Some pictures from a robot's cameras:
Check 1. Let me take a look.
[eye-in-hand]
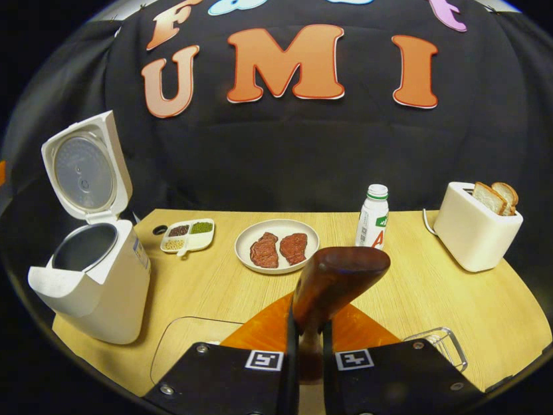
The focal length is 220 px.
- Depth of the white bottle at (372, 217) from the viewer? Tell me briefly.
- It's roughly 361 mm from the lens.
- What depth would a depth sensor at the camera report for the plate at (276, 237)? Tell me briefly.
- About 553 mm.
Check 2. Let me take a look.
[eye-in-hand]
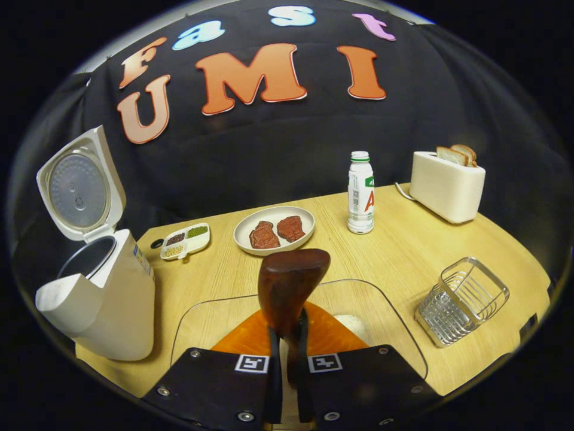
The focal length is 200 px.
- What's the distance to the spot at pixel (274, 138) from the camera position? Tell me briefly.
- Approximately 605 mm.
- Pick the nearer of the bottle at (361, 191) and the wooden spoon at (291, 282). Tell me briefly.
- The wooden spoon is nearer.
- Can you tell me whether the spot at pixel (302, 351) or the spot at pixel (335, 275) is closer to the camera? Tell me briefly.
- The spot at pixel (302, 351) is closer.
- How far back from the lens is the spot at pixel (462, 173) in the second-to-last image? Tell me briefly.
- That's 546 mm.
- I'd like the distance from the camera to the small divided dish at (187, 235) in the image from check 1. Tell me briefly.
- About 597 mm from the camera.
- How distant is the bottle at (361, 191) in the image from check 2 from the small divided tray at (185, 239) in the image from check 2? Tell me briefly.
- Approximately 503 mm.
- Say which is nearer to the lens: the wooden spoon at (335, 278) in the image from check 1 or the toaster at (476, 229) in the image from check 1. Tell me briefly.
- The wooden spoon is in front.
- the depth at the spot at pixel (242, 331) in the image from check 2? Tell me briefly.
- Maybe 91 mm.
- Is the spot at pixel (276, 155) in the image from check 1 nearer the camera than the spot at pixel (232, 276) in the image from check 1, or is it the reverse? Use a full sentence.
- It's the spot at pixel (232, 276) in the image from check 1.
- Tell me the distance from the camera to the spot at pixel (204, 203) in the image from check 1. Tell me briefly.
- Estimated at 838 mm.
